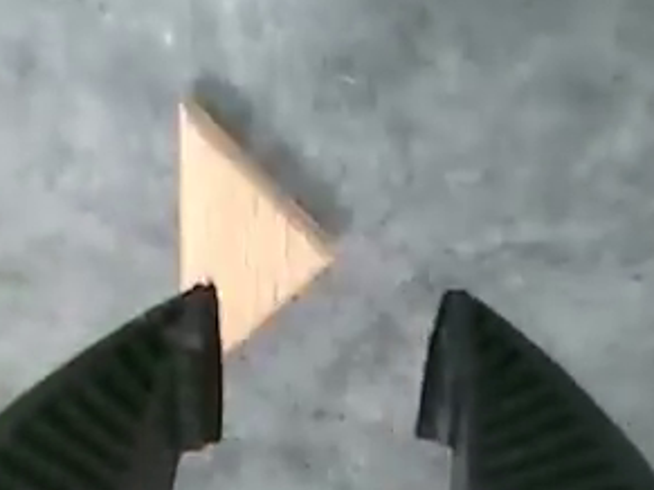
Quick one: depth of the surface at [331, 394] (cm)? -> It's about 17.9 cm away.
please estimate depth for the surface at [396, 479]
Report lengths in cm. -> Depth: 18.5 cm.
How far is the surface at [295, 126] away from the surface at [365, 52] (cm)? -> I'd say 1.6 cm.
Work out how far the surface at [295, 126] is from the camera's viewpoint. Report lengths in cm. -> Around 16.1 cm.
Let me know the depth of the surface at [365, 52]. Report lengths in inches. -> That's 6.2 in.
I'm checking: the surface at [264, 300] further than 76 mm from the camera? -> Yes
